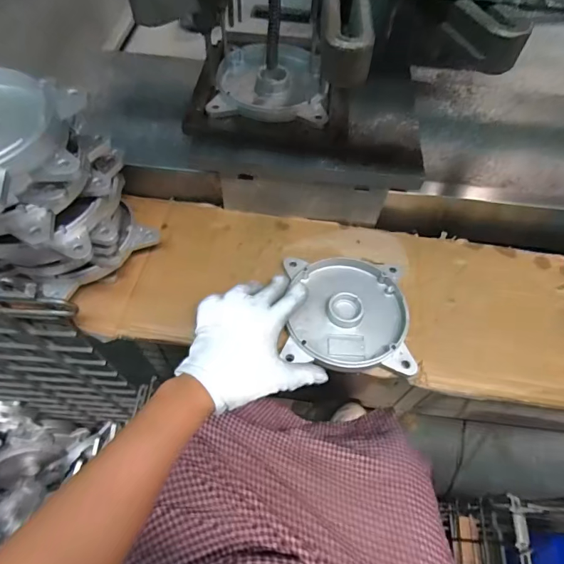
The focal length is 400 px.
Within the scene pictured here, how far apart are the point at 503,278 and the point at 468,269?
41 millimetres

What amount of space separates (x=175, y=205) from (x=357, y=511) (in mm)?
463

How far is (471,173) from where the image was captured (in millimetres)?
549

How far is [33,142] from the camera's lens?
0.984 feet

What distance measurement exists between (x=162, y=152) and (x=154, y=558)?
488 mm

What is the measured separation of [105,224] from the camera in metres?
0.424

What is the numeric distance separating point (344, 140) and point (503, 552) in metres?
0.736

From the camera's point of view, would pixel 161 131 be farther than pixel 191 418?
Yes

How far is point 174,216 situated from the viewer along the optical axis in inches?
21.53

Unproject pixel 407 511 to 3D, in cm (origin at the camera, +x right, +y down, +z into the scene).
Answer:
(16.1, 29.4, 51.4)

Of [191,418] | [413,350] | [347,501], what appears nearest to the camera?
[191,418]

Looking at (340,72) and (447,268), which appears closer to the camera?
(340,72)

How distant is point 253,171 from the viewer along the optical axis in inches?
19.20

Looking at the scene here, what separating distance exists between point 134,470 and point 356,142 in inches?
16.01

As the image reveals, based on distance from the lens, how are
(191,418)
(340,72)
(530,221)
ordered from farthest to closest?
(530,221), (191,418), (340,72)

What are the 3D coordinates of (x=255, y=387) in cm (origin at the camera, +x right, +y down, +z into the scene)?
(-2.6, 10.4, 39.7)

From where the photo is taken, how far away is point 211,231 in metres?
0.538

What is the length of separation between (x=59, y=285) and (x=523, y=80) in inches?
42.77

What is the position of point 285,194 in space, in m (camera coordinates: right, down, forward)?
(0.005, -0.111, 0.511)

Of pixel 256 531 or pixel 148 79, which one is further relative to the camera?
pixel 148 79

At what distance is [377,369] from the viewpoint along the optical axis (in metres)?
0.439

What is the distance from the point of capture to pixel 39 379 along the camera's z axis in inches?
25.38

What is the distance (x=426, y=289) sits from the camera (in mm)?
492
